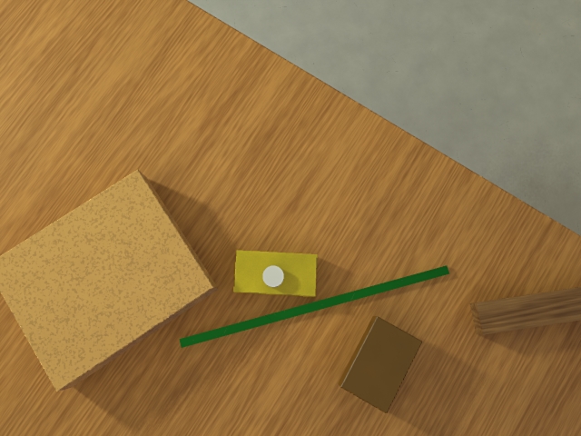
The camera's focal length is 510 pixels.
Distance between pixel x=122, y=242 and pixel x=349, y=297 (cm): 24 cm
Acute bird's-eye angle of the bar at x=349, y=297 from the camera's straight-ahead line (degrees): 75 deg
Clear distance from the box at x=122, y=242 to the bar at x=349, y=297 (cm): 2 cm
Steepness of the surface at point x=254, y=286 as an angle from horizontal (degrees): 0 deg
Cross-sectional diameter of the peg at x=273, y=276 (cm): 2 cm
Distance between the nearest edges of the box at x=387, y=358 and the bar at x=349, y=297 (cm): 2 cm
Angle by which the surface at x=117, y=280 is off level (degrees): 0 deg
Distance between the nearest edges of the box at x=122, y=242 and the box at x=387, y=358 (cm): 15 cm
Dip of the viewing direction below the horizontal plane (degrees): 79 deg
